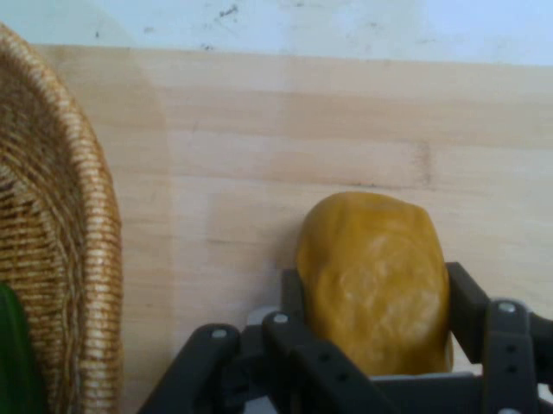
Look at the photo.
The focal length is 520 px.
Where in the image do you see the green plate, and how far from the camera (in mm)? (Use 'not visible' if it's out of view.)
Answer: not visible
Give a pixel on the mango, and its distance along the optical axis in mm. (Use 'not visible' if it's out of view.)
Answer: (374, 278), 172 millimetres
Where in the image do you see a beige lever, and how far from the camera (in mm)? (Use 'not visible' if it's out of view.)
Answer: not visible
